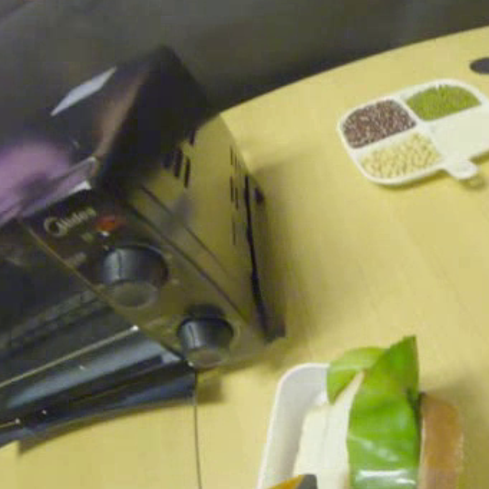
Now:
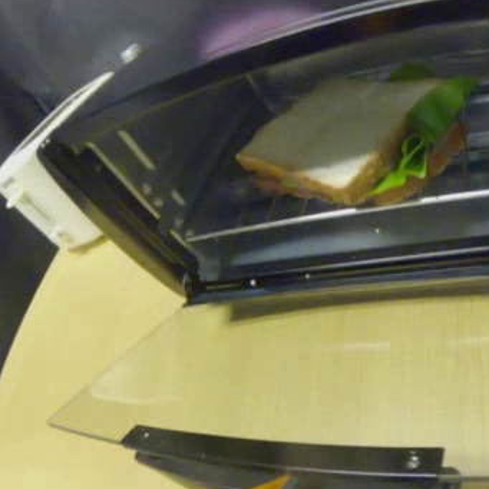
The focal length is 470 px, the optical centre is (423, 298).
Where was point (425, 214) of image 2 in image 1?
[96, 354]
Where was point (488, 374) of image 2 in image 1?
[164, 473]
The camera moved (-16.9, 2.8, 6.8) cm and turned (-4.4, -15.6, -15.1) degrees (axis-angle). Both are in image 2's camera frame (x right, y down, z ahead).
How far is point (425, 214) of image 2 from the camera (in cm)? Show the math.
Match in image 1: (96, 354)
Lens distortion: too large to triangulate
Depth by eye: about 28.5 cm
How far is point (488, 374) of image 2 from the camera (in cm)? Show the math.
Match in image 1: (164, 473)
Lens distortion: too large to triangulate
Depth by eye: about 26.6 cm
